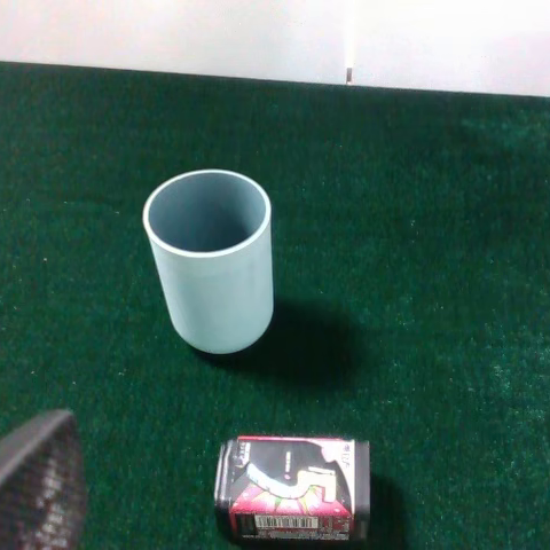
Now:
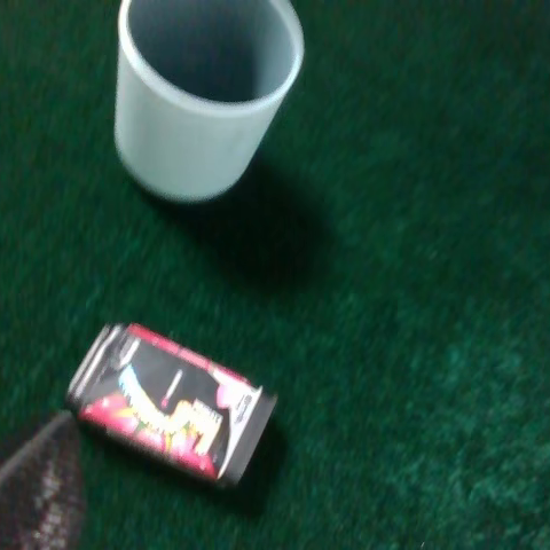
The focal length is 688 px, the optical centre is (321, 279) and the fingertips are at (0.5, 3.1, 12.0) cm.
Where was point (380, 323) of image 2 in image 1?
[427, 371]
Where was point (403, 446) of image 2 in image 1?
[495, 452]
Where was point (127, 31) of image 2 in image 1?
[153, 232]
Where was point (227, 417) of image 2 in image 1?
[338, 467]
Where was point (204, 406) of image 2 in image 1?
[317, 467]
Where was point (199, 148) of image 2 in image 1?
[230, 289]
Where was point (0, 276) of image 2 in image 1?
[134, 462]
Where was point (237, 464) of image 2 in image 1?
[362, 497]
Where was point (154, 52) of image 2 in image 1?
[176, 239]
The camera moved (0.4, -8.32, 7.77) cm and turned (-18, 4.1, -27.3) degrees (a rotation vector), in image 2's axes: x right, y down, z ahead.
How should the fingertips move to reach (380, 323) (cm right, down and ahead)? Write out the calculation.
In image 1: (427, 371)
Lens distortion: small
Corrected for the turn = (427, 371) rotated by (18, -4.1, 27.3) degrees = (376, 188)
Parallax in y = 188 - 323 = -135 px
Pixels from centre = 188 - 279 = -91 px
Depth = (focal length · move down - pixels from centre · move ahead) / parallax = (688 · (-8.32) - (-91) · 7.77) / (-135) = (-5724.16 - (-707.07)) / (-135) = -5017.09 / (-135) = 37.2 cm
Right of the camera = (x - centre x) · depth / focal length = (380 - 321) · 37.2 / 688 = 3.2 cm
Down from the camera = (y - centre y) · depth / focal length = (323 - 279) · 37.2 / 688 = 2.4 cm
Offset = (right, down, depth) - fingertips = (3.2, 2.4, 37.2) - (0.5, 3.1, 12.0) = (2.7, -0.7, 25.2) cm
Between the fingers? no
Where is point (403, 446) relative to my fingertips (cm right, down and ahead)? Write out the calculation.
In image 1: (495, 452)
Lens distortion: small
Corrected for the turn = (495, 452) rotated by (18, -4.1, 27.3) degrees = (395, 285)
Parallax in y = 285 - 446 = -161 px
Pixels from centre = 285 - 279 = 6 px
Depth = (focal length · move down - pixels from centre · move ahead) / parallax = (688 · (-8.32) - 6 · 7.77) / (-161) = (-5724.16 - 46.62) / (-161) = -5770.78 / (-161) = 35.8 cm
Right of the camera = (x - centre x) · depth / focal length = (403 - 321) · 35.8 / 688 = 4.3 cm
Down from the camera = (y - centre y) · depth / focal length = (446 - 279) · 35.8 / 688 = 8.7 cm
Offset = (right, down, depth) - fingertips = (4.3, 8.7, 35.8) - (0.5, 3.1, 12.0) = (3.8, 5.6, 23.8) cm
Between the fingers? no
